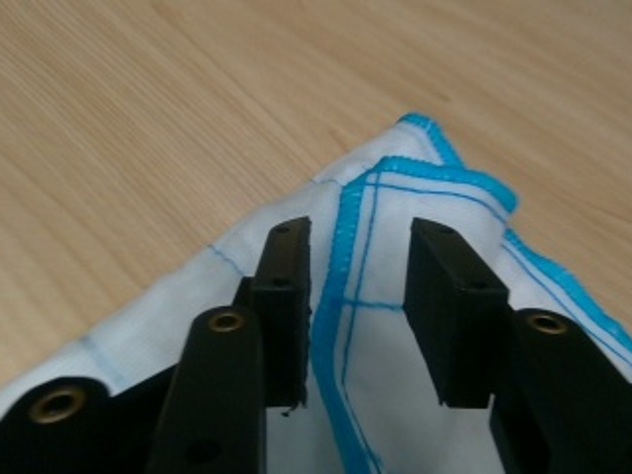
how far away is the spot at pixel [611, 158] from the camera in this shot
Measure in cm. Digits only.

19.6

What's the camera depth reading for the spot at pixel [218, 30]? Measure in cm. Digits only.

20.8

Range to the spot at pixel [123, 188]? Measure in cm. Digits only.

15.6

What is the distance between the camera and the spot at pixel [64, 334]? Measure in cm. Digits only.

12.8

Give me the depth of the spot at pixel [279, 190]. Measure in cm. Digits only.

16.4

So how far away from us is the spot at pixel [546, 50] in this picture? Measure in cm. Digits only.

23.3

